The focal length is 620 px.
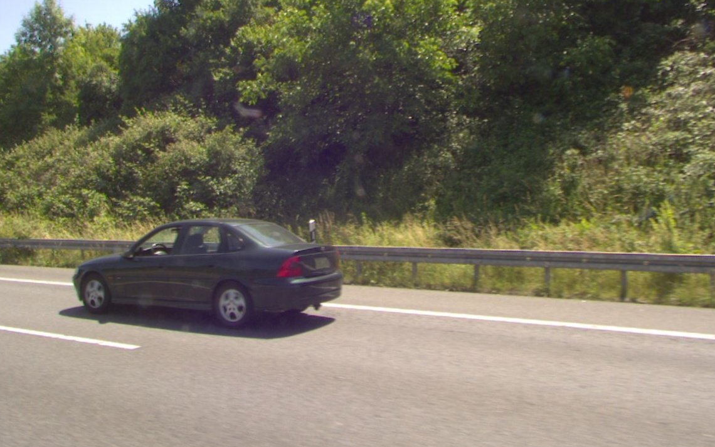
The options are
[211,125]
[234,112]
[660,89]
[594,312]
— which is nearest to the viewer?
[594,312]

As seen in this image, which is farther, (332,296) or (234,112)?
(234,112)

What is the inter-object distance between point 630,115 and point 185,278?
13.6 m

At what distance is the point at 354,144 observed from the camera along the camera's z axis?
19451mm

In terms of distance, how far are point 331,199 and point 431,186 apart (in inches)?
132

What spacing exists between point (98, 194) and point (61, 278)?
7.61 meters

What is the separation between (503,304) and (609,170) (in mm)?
6660

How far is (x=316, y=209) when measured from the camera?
19552 mm

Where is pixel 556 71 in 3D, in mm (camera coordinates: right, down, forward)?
(6023, -4448, 19244)

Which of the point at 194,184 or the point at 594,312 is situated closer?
the point at 594,312

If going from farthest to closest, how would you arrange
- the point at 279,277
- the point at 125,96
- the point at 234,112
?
the point at 125,96, the point at 234,112, the point at 279,277

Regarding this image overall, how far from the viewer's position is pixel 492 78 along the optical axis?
19.0 metres

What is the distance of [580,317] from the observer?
30.5 feet

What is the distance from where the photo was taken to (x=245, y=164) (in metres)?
21.0

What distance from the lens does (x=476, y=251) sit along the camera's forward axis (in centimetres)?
1259

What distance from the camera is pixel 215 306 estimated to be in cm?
810

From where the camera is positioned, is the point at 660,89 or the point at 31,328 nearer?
the point at 31,328

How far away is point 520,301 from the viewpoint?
432 inches

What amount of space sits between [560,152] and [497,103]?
4967mm

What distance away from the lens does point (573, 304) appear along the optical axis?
1078 cm

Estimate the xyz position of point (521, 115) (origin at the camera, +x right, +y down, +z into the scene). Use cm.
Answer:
(492, -314, 1905)

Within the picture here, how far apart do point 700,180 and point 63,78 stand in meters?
31.7

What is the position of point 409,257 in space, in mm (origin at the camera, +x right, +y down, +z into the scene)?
(1071, 683, 13203)
